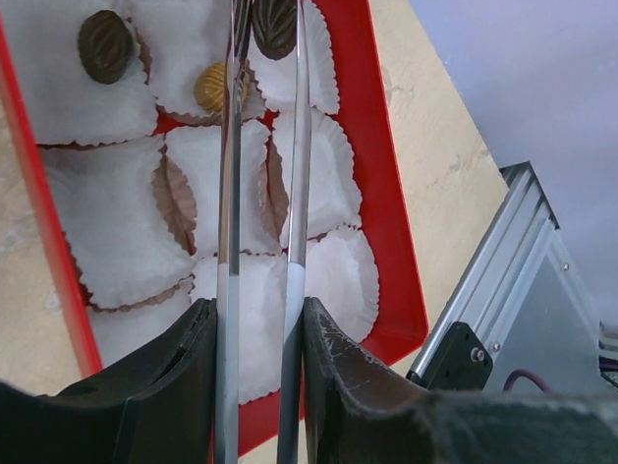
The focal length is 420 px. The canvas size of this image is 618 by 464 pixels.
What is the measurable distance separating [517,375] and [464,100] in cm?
29.5

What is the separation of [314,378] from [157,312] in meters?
0.169

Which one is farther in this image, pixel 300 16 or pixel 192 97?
pixel 192 97

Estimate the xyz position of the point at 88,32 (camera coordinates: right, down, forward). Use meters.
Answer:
(-0.112, -0.101, 0.207)

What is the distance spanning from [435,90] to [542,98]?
0.374 ft

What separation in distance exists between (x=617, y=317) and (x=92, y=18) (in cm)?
65.5

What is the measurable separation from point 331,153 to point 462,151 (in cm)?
18.4

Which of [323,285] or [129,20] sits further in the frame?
[323,285]

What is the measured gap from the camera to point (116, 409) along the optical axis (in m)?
0.044

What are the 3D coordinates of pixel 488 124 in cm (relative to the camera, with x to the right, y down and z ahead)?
(19.3, -11.6, 46.7)

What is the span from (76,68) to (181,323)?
0.165m

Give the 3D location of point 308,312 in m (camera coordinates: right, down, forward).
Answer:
(0.000, 0.023, 0.124)

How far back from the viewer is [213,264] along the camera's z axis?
0.246 metres

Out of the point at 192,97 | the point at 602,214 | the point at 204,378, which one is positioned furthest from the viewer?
the point at 602,214

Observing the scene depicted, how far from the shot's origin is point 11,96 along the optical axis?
152mm

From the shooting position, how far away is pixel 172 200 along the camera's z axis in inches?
9.12

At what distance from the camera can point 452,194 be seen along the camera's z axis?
1.339 feet

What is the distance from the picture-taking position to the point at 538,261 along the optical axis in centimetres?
48.7

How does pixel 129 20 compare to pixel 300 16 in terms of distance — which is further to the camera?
pixel 129 20

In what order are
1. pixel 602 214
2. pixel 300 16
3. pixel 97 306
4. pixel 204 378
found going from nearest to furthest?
1. pixel 204 378
2. pixel 300 16
3. pixel 97 306
4. pixel 602 214

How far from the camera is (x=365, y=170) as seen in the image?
0.292 meters

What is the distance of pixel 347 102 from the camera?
28.9 centimetres

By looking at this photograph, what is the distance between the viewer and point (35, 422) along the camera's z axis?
34 mm
